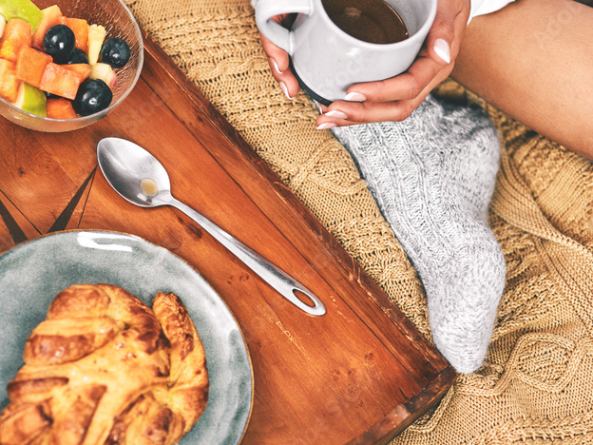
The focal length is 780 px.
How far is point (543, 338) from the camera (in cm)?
63.7
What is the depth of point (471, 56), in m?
0.63
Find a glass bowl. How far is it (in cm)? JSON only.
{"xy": [71, 6], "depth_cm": 56.0}
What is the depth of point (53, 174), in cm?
52.9
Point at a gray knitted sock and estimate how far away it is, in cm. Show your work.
Location: (441, 215)
Opposite edges: (412, 112), (479, 365)
Apparent span = sqrt((479 - 412)^2 + (365 - 112)^2) = 262 px
Actual span: about 21.3 cm
Distance from the camera = focal length * actual span / apparent span = 780 * 21.3 / 262 = 63.4 cm
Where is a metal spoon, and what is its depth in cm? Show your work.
Location: (158, 192)
Opposite edges: (99, 145), (325, 312)
Apparent span = sqrt((325 - 99)^2 + (312 - 145)^2) = 281 px
Actual span: about 19.2 cm
Distance from the camera = focal length * actual span / apparent span = 780 * 19.2 / 281 = 53.3 cm
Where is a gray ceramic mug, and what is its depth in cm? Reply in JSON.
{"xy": [334, 46], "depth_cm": 43.0}
